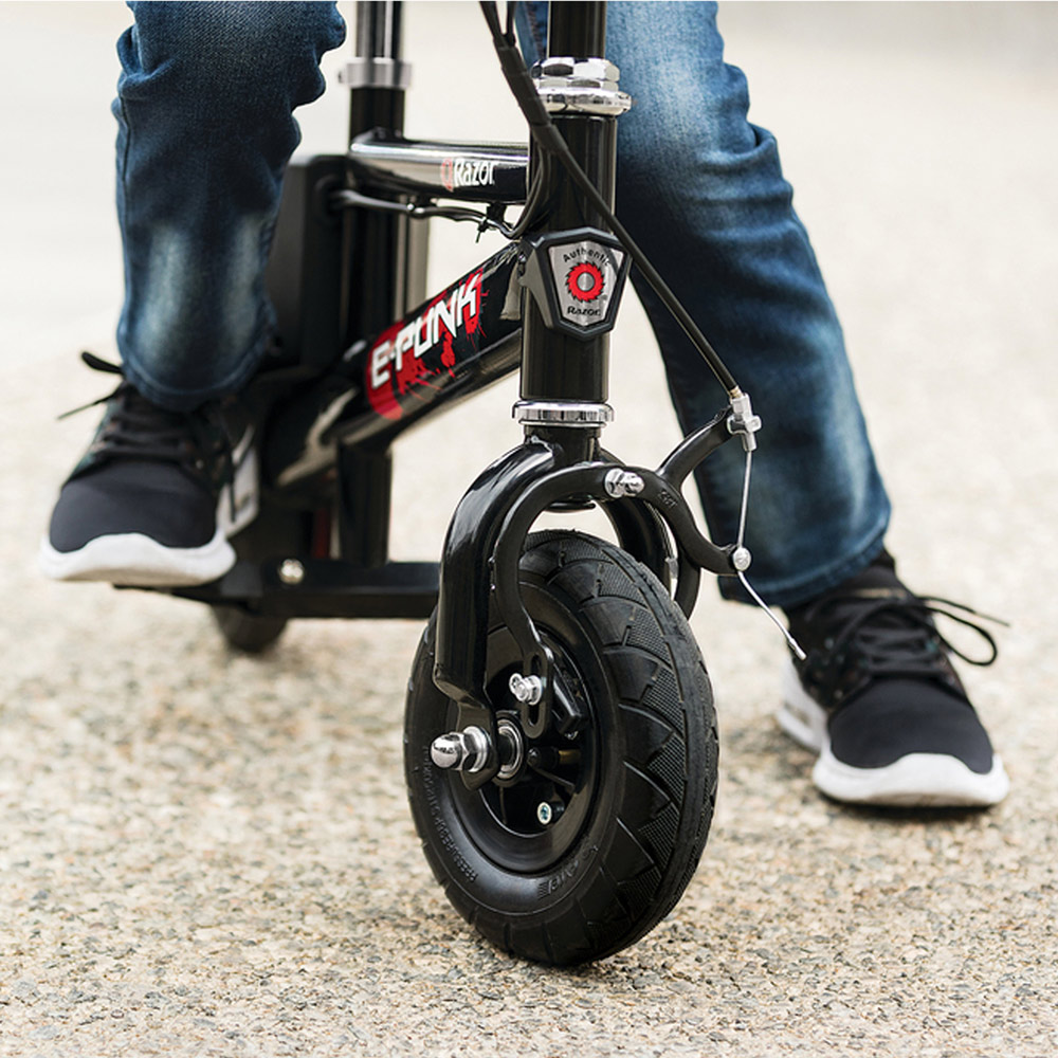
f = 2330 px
Query: Find the depth of the black sneaker at (887, 698). In cm, please. Number only.
Result: 138.3
Query: From this vantage point, how far off is the front fork (cm)? Number only.
Result: 108.0
Query: When you look at this picture and think about how far things are from the camera, which would you say is nearer, the wheel rim or point (316, 354)?
Result: wheel rim
Query: i need the depth for point (505, 714)
In cm, please. Number only.
Result: 109.6
Query: closer one? point (657, 210) / the black rubber tire at (610, 780)
Result: black rubber tire at (610, 780)
